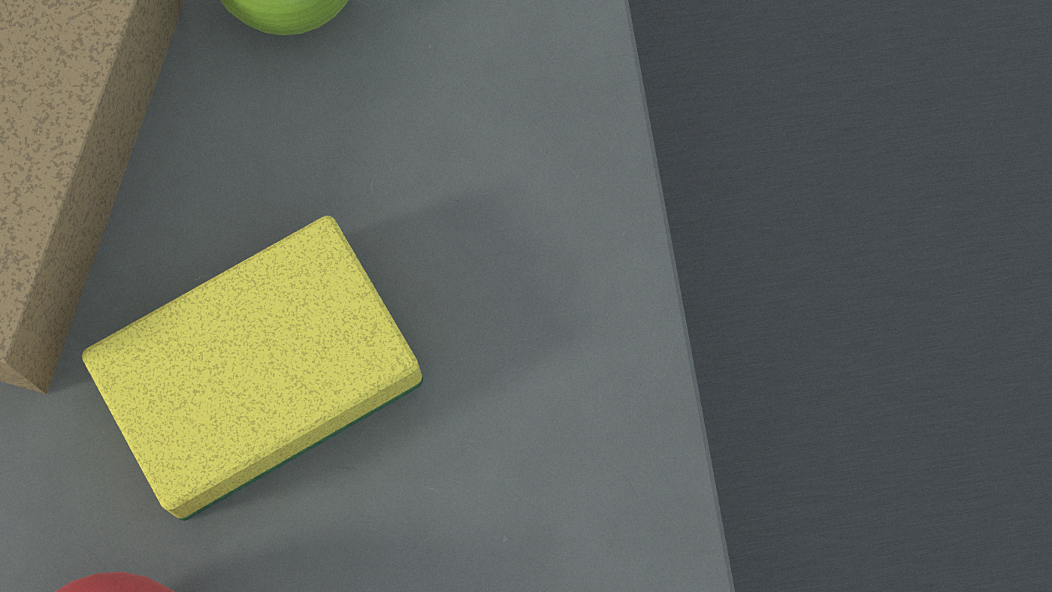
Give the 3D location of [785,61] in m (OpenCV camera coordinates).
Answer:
(0.206, -0.186, 1.516)

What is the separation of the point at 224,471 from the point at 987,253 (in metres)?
0.884

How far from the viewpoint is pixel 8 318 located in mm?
723

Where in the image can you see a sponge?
[252, 369]

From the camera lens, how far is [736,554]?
4.657 ft

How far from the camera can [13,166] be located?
739 millimetres

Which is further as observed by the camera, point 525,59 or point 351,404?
point 525,59

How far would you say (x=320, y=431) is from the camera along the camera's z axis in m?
0.751

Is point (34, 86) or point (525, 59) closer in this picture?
point (34, 86)

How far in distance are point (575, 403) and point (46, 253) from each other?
21.7 cm

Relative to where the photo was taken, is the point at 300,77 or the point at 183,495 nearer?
the point at 183,495

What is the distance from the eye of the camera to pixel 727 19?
1.526 metres

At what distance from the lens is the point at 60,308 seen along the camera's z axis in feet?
2.510

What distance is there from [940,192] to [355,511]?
0.839 meters

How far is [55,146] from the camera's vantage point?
74.0 cm

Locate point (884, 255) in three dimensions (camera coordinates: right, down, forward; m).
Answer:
(0.278, -0.031, 1.475)

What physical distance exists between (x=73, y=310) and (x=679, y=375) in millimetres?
250

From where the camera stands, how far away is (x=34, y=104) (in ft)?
2.443
